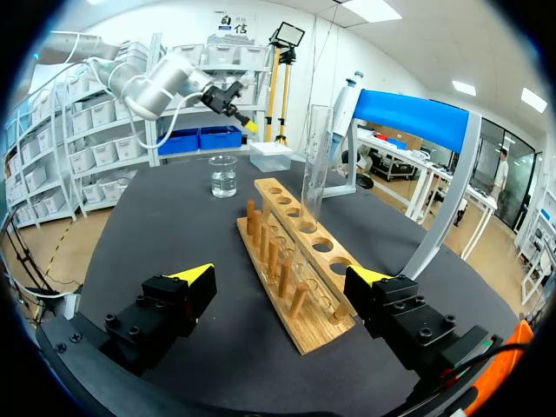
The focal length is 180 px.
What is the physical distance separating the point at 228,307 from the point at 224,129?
214.7cm

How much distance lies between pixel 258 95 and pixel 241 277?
2.171m

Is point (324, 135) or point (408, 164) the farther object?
point (408, 164)

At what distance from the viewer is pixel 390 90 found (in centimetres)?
286.0

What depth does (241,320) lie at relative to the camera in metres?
0.172

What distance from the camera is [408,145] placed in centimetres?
254.9

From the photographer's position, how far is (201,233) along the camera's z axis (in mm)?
295

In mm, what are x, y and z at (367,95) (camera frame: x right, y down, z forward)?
(164, -207, 281)

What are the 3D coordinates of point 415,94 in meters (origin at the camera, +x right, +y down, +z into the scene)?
(3.557, -2.876, 3.239)

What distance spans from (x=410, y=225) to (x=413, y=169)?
367.8 centimetres

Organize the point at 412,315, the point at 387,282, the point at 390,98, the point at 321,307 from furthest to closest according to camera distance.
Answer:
the point at 390,98, the point at 321,307, the point at 387,282, the point at 412,315

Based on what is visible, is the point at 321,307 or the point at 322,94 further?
the point at 322,94

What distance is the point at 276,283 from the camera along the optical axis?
0.207 metres

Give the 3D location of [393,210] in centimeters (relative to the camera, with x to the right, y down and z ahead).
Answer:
(29.0, 2.1, 41.5)

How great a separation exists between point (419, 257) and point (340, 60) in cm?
317.3

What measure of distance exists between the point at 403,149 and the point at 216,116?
227.1 centimetres

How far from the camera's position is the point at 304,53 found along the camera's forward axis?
193.6cm

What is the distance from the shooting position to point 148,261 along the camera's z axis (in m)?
0.217

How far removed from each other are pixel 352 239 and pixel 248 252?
18.4cm

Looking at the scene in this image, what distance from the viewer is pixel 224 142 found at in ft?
5.330

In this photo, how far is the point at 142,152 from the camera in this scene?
57.65 inches

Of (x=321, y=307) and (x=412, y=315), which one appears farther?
(x=321, y=307)

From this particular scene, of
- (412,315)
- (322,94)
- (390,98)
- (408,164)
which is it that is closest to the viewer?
(412,315)
